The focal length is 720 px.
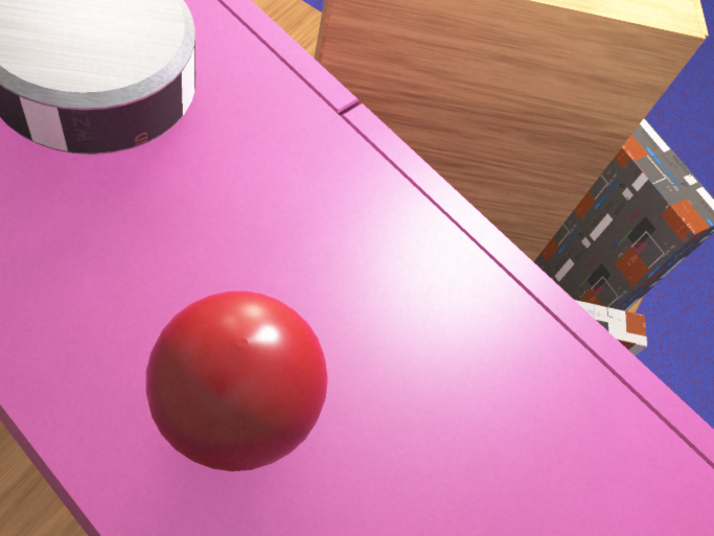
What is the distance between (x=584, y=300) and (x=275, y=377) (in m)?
0.791

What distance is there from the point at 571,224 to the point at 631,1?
1.319 feet

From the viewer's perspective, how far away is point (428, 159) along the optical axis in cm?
66.4

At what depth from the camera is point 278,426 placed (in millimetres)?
209

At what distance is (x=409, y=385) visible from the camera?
0.891ft

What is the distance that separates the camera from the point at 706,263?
2.217 metres

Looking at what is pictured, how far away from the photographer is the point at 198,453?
0.693ft

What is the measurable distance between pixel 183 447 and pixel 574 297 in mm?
808

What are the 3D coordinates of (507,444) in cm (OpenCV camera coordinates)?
(5.6, 6.5, 26.7)

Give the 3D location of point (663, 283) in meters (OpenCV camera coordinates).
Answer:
(0.911, 0.047, 2.147)

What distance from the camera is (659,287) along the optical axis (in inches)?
84.11

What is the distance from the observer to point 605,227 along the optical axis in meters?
0.853

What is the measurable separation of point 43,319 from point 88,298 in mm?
17

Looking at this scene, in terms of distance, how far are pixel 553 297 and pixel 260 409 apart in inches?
5.94

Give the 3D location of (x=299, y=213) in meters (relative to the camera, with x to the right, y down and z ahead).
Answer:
(-0.024, -0.023, 0.302)

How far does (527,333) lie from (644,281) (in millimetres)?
597

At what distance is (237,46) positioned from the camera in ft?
1.125

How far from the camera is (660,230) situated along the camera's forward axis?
0.783 metres
